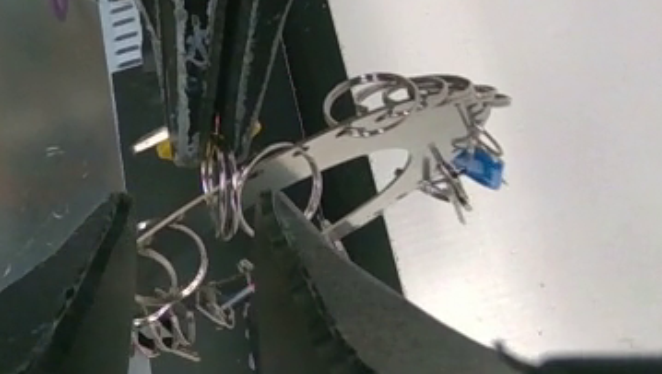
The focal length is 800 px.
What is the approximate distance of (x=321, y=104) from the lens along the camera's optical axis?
54.0 centimetres

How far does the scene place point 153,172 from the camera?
21.22 inches

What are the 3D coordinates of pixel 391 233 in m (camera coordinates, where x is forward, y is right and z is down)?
(0.516, 0.035, 0.028)

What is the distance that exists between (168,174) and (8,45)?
171 mm

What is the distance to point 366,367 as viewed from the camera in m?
0.07

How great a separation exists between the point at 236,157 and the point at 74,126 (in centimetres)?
41.3

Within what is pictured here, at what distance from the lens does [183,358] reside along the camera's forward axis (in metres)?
0.51

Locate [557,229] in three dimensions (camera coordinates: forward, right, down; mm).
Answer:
(507, 132, 24)

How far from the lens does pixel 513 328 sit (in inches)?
19.61

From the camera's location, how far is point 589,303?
0.50 metres

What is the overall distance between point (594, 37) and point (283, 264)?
464mm

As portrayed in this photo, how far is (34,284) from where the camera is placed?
0.09 meters

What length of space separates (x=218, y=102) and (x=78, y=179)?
0.41 m

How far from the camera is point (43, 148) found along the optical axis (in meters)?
0.55

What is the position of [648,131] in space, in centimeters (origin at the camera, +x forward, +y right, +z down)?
(51.4, 18.8, -3.5)

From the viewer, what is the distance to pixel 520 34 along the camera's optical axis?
0.54 m

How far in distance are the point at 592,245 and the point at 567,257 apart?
1.6 centimetres

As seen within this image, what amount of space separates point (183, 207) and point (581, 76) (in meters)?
0.27
